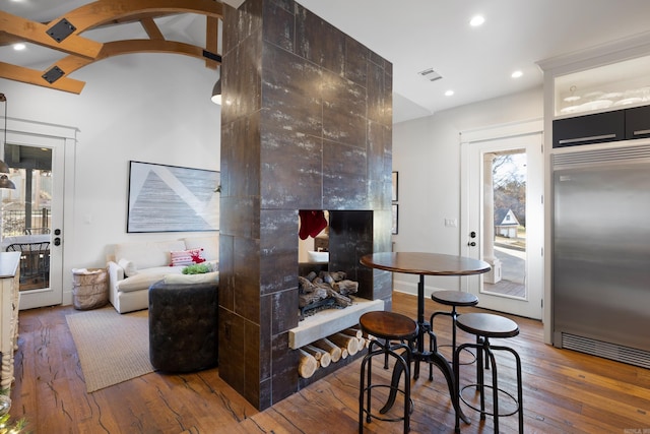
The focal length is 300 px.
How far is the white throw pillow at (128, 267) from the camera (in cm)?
412.1
